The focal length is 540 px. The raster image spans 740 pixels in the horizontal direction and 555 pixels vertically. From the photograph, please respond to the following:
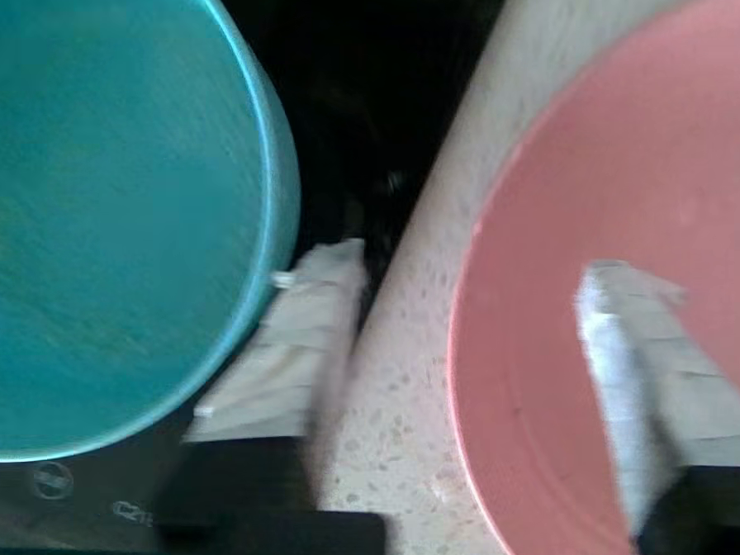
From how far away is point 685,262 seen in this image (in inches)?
6.54

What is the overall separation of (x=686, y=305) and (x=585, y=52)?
0.283ft

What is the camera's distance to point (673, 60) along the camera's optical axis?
0.482 ft

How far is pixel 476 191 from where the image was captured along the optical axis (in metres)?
0.163

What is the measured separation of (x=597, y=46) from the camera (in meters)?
0.156

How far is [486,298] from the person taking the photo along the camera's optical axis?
16.0 cm

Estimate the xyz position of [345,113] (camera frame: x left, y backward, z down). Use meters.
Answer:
(0.007, -0.165, -0.049)

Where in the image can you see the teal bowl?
[54,216]

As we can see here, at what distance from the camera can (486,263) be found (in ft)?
0.515

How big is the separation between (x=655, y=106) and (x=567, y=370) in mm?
85

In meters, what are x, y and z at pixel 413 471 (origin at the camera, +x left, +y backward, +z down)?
(-0.014, -0.171, 0.063)

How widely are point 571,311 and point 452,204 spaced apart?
0.052m

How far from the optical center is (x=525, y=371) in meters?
0.167

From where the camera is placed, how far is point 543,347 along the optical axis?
167 millimetres

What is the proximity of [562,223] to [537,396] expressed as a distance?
0.056 m
